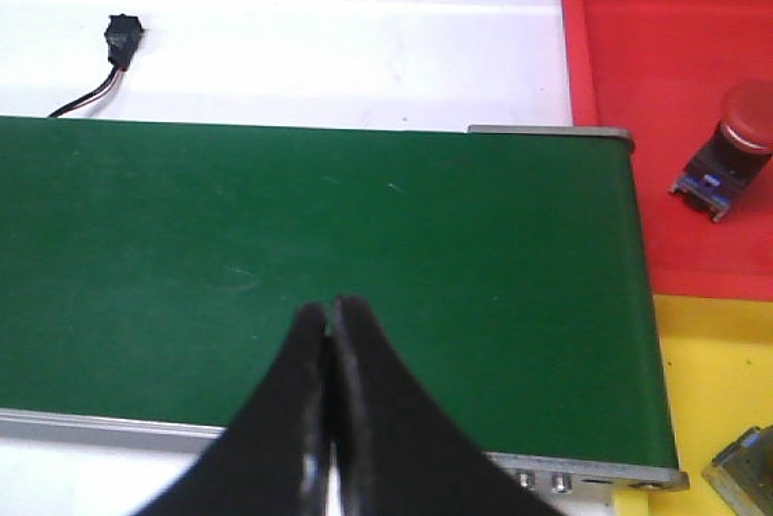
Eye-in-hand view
Query: Is the red tray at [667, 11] left or right of the robot hand?
Result: Right.
Query: From the tips of the fingers, how far forward along the approach axis is the red button?
Result: 21.7 cm.
Query: By how much, and which way, is the smooth green conveyor belt off to the side of the gripper?
Result: Left: 11.5 cm.
Query: How much reach is still needed along the approach axis to get level with the small black connector at [125, 31]?
Result: 37.2 cm.
Query: In the direction the fingers point, how far is the red tray ahead of the jaws?
Result: 36.7 cm.
Query: side-to-side offset of the red button from fingertips
Result: Right: 19.4 cm.
Query: I need the approach-axis distance from the fingertips to the smooth green conveyor belt.
Result: 18.2 cm.
